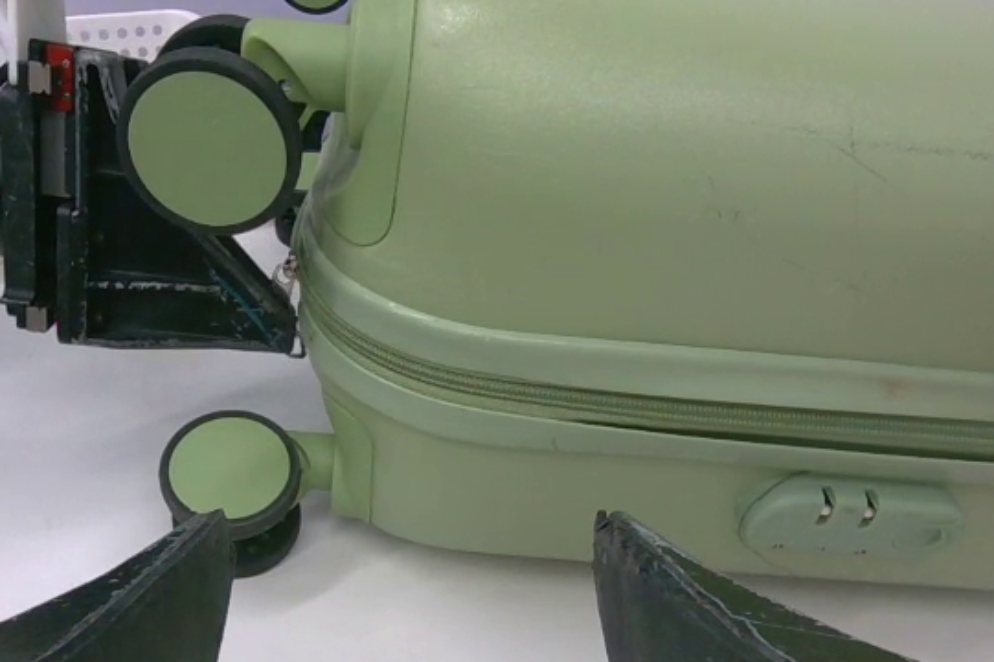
To reach the sage-green suitcase at pixel (750, 251), the zip would have to move horizontally in the image, toward the left.
Relative to the sage-green suitcase at pixel (750, 251), the small lock plate at pixel (842, 517) is, in the camera's directions, 0.06 m to the right, 0.08 m down and 0.06 m forward.
Considering only the image's vertical axis, the way the sage-green suitcase at pixel (750, 251) lies from the zip is up.
